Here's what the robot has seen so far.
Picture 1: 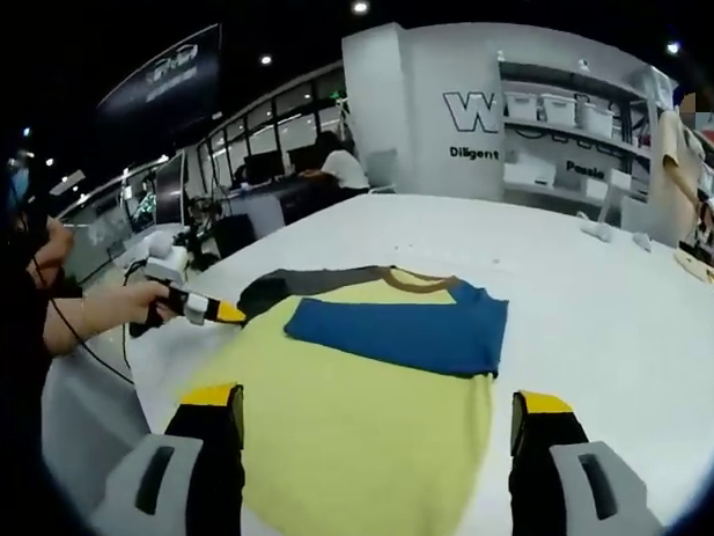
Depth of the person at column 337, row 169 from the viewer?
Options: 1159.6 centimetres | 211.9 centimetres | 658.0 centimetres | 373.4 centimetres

211.9 centimetres

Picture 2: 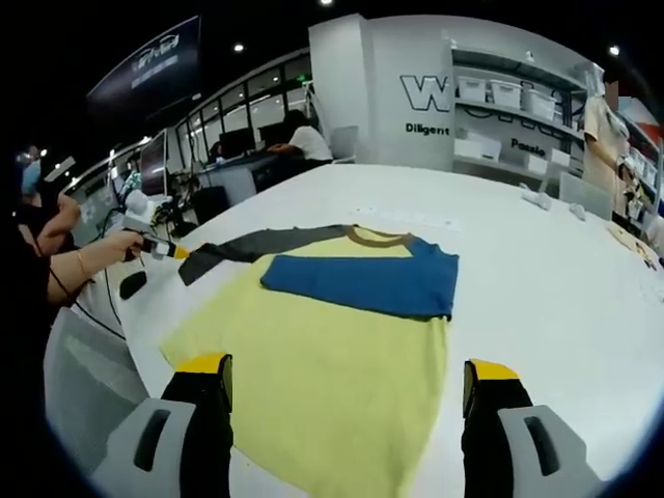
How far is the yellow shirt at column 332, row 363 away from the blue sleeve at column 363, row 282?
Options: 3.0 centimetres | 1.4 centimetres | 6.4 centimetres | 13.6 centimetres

13.6 centimetres

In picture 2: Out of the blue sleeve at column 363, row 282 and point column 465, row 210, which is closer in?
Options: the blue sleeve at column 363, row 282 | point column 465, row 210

the blue sleeve at column 363, row 282

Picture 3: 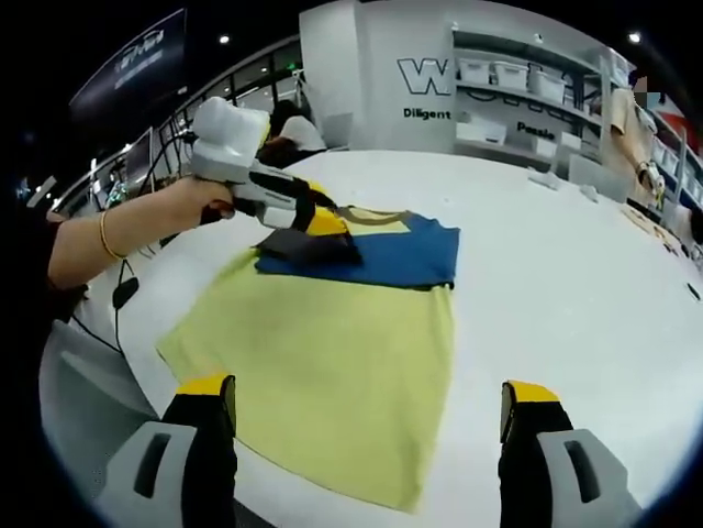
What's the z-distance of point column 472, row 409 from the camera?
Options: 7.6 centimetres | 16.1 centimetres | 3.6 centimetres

16.1 centimetres

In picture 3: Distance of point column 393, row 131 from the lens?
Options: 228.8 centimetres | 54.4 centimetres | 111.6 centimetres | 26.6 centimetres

228.8 centimetres

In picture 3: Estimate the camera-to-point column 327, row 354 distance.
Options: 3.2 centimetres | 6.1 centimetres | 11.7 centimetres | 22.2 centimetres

22.2 centimetres

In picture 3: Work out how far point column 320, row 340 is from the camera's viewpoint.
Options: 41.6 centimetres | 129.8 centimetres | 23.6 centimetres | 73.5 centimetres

23.6 centimetres

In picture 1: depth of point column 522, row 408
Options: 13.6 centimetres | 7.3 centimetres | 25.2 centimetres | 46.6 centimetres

7.3 centimetres

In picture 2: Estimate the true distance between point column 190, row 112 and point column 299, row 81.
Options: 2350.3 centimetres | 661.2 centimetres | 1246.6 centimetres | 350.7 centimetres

350.7 centimetres

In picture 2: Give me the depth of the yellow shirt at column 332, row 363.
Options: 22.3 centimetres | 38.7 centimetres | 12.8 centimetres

22.3 centimetres

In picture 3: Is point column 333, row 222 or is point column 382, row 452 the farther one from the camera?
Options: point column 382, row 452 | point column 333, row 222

point column 333, row 222

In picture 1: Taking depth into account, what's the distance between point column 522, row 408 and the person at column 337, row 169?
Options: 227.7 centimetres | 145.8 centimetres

227.7 centimetres

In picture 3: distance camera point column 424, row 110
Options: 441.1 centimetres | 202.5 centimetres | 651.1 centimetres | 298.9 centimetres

202.5 centimetres

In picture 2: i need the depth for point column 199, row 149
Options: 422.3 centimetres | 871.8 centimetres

422.3 centimetres

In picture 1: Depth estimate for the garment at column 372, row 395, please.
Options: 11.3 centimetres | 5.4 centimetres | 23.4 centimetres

23.4 centimetres

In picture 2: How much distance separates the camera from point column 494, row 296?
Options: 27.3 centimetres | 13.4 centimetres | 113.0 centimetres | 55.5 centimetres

27.3 centimetres

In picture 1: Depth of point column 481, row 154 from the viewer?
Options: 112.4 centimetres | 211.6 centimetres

211.6 centimetres

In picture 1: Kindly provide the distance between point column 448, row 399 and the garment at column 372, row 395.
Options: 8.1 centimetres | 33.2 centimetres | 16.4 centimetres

8.1 centimetres

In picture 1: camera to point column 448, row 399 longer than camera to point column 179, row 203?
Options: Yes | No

No

